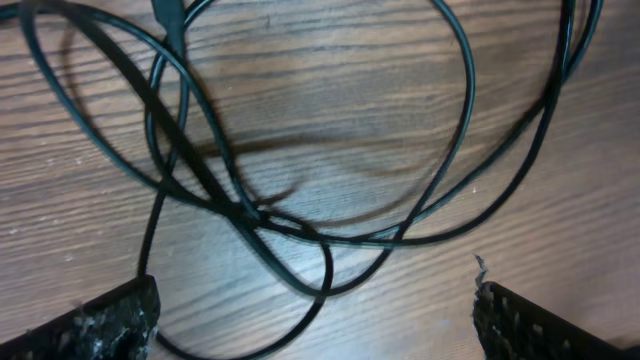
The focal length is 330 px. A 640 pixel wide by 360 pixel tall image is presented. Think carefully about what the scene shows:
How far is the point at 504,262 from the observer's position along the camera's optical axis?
0.812ft

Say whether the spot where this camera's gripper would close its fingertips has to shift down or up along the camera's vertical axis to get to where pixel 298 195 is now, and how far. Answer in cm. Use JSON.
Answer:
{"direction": "up", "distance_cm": 2.5}

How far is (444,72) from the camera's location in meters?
0.18

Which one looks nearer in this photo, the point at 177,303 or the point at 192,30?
the point at 192,30

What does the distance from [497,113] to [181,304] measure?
0.763ft

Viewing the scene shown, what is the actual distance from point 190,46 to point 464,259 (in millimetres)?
224

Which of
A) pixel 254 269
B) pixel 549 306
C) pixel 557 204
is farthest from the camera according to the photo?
pixel 549 306

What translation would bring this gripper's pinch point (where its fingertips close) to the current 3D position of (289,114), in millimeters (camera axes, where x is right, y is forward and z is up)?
(-16, 79, 69)

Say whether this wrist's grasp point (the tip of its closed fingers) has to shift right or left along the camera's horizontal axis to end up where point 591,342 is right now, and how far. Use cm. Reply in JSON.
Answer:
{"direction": "right", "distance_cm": 5.2}

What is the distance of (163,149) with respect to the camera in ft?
0.56

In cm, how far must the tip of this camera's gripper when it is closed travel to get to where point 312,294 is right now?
13.9

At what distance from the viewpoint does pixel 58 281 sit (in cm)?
18.9

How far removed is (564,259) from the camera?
0.26m

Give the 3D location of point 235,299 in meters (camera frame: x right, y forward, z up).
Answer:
(-0.057, 0.217, -0.079)

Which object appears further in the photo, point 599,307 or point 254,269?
point 599,307

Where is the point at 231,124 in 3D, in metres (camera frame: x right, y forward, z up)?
(-0.047, 0.171, 0.030)

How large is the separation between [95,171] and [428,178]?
0.620 feet

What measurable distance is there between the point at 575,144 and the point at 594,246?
4.02 inches

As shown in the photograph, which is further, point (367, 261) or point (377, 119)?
point (367, 261)

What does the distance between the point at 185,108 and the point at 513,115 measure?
0.620 ft

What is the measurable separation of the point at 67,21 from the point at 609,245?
38.6 centimetres

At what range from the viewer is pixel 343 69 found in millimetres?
169

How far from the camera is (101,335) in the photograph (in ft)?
0.23

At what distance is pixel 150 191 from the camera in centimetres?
17.7

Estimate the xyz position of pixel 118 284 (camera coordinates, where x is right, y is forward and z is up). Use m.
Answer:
(-0.124, 0.197, -0.063)

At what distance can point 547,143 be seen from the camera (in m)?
0.21

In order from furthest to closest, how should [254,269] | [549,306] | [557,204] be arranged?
1. [549,306]
2. [557,204]
3. [254,269]
